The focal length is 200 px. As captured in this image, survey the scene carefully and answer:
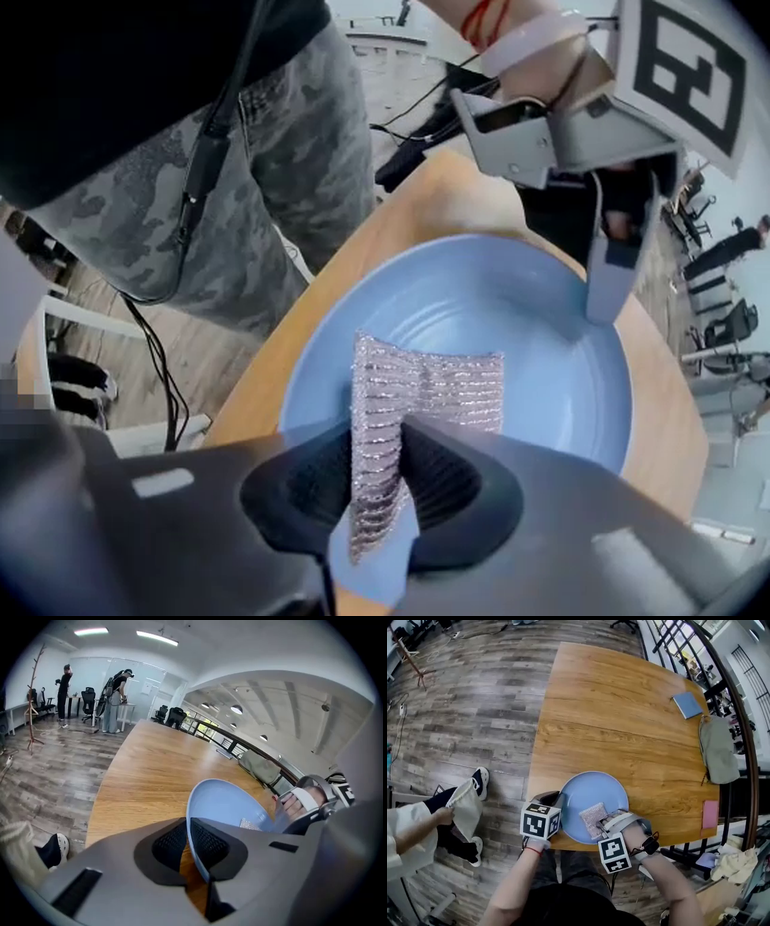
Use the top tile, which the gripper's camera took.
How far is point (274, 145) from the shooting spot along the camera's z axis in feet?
0.625

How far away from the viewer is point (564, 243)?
13.3cm

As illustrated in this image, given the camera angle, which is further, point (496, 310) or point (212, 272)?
point (212, 272)

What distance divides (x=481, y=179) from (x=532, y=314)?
15.2 centimetres

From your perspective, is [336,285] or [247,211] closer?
[336,285]

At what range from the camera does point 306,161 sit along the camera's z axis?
0.234 meters

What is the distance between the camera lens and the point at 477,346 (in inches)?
5.49

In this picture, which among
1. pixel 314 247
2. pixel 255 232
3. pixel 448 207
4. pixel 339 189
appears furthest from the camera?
pixel 314 247

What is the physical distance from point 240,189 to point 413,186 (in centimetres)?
18.9

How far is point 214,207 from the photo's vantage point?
16.3cm

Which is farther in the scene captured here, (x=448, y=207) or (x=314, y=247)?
(x=314, y=247)

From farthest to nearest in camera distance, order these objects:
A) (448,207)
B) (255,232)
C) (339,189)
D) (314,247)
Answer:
(314,247) > (339,189) > (255,232) > (448,207)

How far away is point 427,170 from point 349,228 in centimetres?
21.4

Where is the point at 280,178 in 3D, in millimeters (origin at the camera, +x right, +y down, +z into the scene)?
(-141, -176, 236)

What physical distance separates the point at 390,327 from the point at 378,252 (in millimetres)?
59

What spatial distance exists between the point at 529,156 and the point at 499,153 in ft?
0.066

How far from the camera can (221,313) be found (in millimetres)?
255

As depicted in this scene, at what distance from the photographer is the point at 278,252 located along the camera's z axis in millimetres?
303

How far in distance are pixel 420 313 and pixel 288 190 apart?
267mm

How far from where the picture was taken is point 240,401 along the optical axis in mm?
115

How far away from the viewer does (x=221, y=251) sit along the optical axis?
0.198m

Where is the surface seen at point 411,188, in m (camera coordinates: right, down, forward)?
(0.024, -0.114, 0.180)

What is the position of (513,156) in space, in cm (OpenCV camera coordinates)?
(8.1, -9.7, 10.2)
